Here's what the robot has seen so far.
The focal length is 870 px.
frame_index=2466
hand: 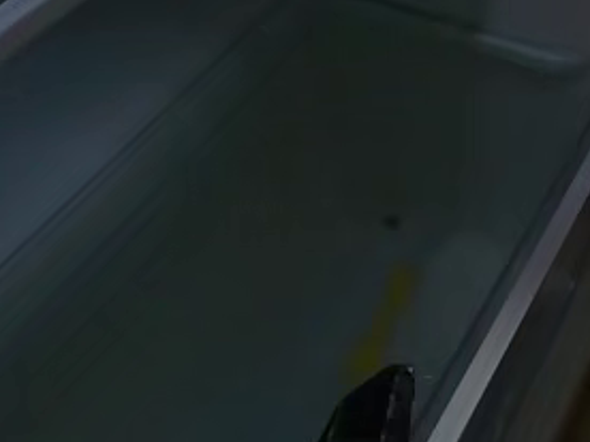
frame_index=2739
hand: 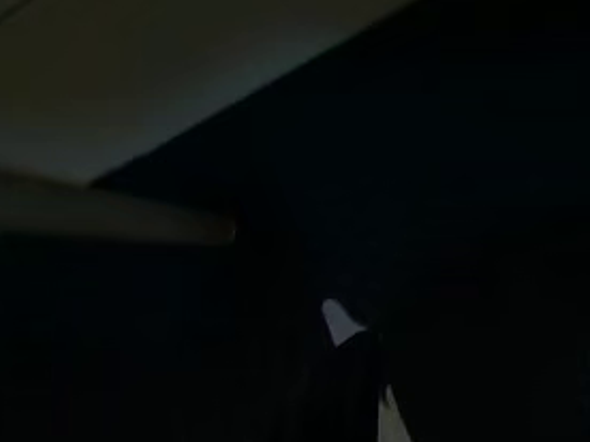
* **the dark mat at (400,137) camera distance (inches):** 26.3
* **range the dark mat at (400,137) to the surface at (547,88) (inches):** 4.8
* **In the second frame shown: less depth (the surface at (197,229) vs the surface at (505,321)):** surface at (505,321)
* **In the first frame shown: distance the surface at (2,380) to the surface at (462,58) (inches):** 13.0
